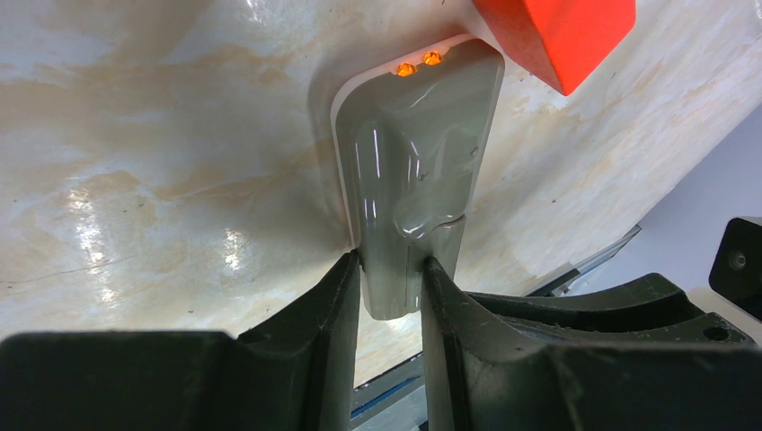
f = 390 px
<question>Is the red-orange block near (556, 35) sitting left or right of the fingertips? Answer in a sentence.</question>
<answer>To reach the red-orange block near (556, 35), the hand has to go right.</answer>
<question>i need the depth for the red-orange block near (556, 35)
Answer in a sentence.</question>
<answer>Relative to the camera, the red-orange block near (556, 35) sits at a depth of 0.09 metres.</answer>
